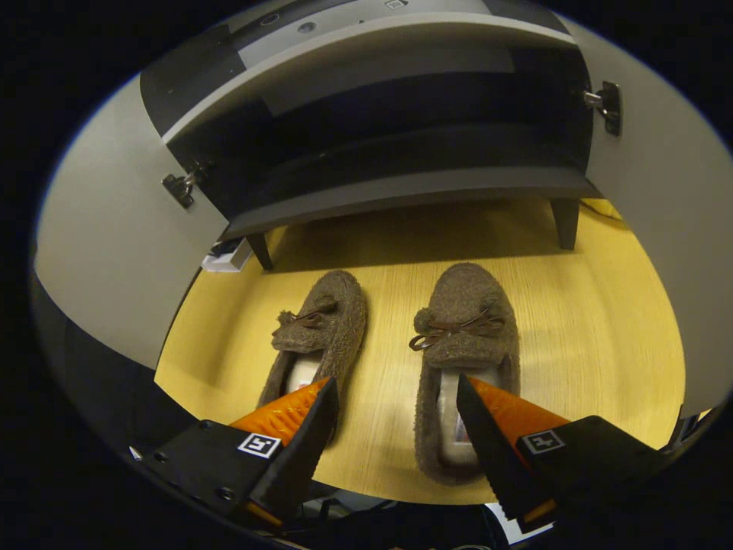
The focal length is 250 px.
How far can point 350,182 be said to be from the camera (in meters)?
0.270

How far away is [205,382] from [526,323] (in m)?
0.454

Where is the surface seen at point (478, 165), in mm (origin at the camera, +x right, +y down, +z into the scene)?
(111, -130, 210)

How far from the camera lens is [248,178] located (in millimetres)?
356

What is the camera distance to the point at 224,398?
0.261 m

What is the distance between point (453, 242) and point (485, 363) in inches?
8.28

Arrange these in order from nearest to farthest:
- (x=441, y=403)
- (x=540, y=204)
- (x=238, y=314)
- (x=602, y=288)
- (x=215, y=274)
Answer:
1. (x=441, y=403)
2. (x=602, y=288)
3. (x=540, y=204)
4. (x=238, y=314)
5. (x=215, y=274)

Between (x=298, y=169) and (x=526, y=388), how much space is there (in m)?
0.461

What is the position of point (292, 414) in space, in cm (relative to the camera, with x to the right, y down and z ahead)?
(-3.8, 7.5, 9.7)

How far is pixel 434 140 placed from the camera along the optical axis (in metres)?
0.288

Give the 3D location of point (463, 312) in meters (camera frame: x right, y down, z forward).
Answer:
(0.078, 0.035, 0.184)

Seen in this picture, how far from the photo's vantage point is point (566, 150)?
6.65 inches

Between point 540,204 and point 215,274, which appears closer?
point 540,204

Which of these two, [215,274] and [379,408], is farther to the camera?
[215,274]

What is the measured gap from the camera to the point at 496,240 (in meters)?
0.288

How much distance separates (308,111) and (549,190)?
44.4cm

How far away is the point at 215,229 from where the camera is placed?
0.958 feet

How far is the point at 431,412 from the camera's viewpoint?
0.485ft

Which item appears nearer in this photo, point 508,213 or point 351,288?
point 351,288

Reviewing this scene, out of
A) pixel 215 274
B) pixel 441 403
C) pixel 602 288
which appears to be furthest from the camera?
pixel 215 274

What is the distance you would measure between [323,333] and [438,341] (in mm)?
104

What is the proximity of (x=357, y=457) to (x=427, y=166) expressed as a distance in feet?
1.148

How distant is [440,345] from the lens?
161 mm
